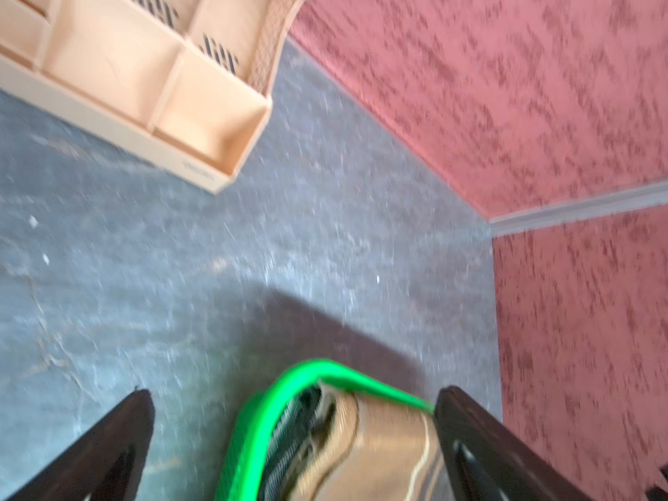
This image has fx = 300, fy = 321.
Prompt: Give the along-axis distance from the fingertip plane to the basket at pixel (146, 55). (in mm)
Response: 227 millimetres.

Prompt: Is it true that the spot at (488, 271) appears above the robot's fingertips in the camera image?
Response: Yes.

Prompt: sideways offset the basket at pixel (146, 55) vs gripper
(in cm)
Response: Left by 12.7 centimetres.

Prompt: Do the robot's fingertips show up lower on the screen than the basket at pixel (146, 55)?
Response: Yes.

